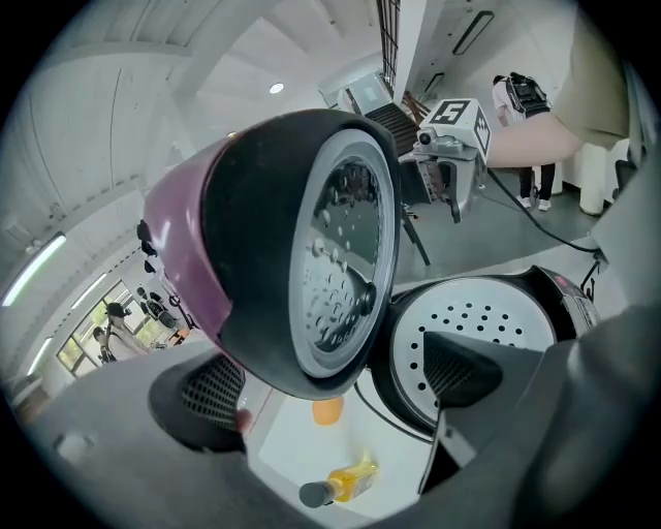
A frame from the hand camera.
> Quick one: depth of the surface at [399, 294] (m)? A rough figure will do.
Its depth is about 0.29 m.
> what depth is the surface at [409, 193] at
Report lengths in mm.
233 mm or so.
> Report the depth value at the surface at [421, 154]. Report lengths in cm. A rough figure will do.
Estimated at 18 cm.
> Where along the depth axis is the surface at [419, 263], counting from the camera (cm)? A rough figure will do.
Somewhere near 126 cm.
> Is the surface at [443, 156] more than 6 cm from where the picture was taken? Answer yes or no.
yes
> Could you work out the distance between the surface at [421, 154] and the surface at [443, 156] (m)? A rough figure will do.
My estimate is 0.04 m.
